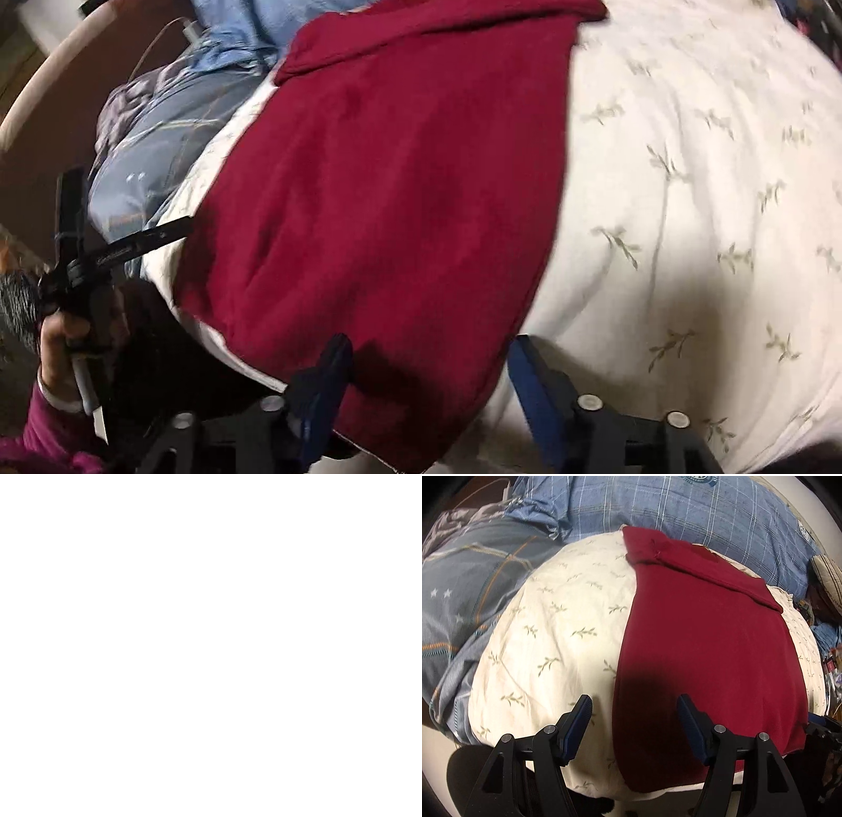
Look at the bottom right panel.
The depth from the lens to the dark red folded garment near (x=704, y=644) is 18 centimeters.
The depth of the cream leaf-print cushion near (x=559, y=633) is 16 centimeters.
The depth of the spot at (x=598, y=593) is 20 centimeters.
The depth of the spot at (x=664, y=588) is 21 centimeters.
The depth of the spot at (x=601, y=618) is 18 centimeters.
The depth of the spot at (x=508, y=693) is 12 centimeters.
